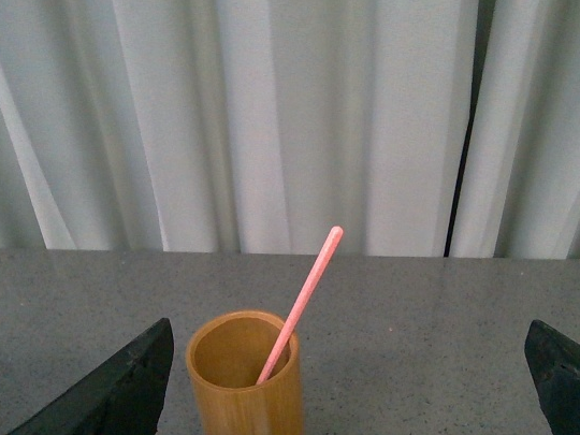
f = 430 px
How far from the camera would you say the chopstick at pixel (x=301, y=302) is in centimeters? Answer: 30.5 cm.
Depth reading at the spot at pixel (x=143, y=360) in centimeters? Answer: 8.3 cm.
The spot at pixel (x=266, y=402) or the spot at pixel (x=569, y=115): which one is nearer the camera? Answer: The spot at pixel (x=266, y=402).
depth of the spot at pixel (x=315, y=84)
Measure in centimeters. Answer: 53.6 cm.
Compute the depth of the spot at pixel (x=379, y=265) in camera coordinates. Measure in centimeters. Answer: 62.7 cm.
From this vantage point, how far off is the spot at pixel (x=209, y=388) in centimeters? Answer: 27.7 cm.
